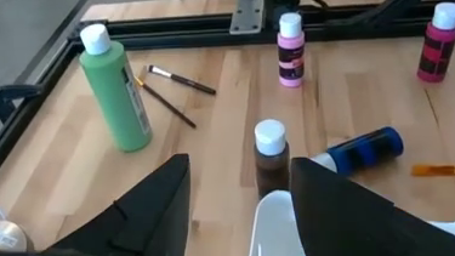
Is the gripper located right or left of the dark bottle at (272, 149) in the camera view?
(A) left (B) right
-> A
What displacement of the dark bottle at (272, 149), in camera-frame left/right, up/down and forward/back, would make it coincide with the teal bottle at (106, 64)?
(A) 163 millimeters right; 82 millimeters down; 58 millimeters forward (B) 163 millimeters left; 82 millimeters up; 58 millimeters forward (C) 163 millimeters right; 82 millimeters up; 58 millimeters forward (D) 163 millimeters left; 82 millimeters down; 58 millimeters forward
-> B
